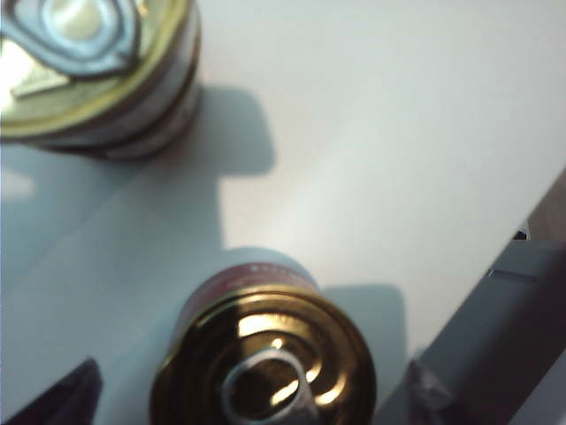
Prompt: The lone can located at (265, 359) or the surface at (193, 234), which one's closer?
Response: The lone can located at (265, 359) is in front.

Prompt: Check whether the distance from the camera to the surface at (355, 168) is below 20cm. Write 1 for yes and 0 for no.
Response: 1

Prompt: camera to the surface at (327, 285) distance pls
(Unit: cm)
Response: Around 13.6cm.

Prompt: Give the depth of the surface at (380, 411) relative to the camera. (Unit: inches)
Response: 5.6in.

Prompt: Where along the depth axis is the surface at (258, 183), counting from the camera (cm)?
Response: Maybe 13.0cm.

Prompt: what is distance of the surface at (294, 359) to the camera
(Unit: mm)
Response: Approximately 97mm.

